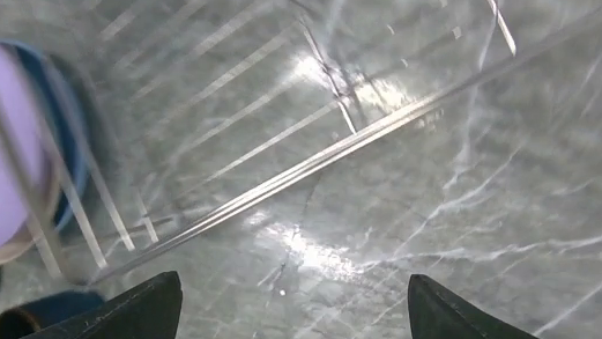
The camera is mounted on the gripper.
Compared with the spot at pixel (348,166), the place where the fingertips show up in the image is lower.
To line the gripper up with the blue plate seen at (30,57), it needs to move 9.5in to the left.
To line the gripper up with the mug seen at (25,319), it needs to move 9.8in to the left.
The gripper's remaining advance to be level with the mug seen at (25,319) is 4.4in.
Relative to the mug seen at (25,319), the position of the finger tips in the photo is higher.
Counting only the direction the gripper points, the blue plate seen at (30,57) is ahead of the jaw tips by 11.2in.
